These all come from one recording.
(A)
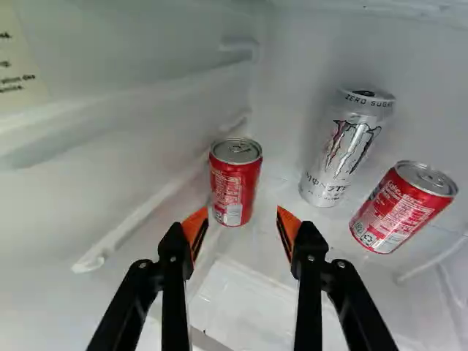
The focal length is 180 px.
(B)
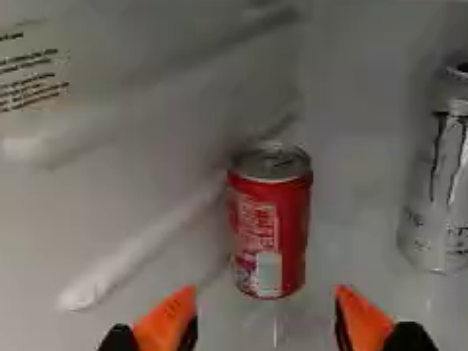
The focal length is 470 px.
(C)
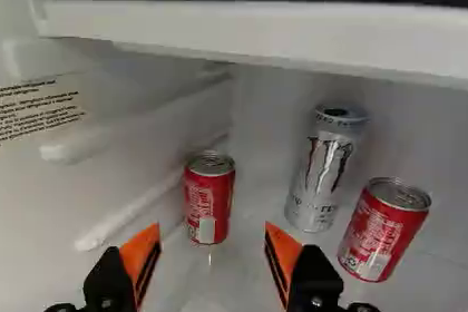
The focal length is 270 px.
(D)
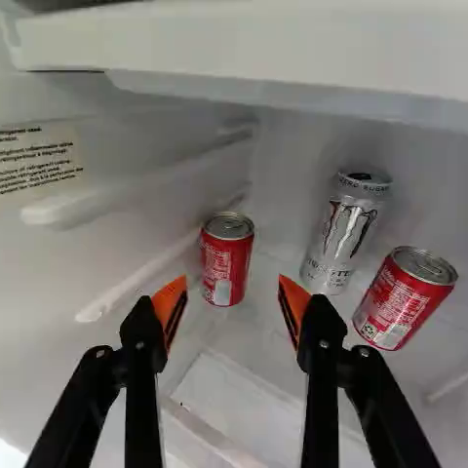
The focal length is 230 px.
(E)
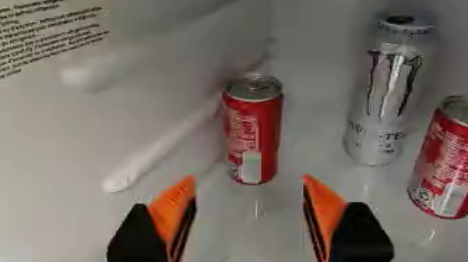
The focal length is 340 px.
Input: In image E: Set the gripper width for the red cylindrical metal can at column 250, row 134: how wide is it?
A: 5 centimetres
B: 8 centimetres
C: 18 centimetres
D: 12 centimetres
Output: A: 5 centimetres
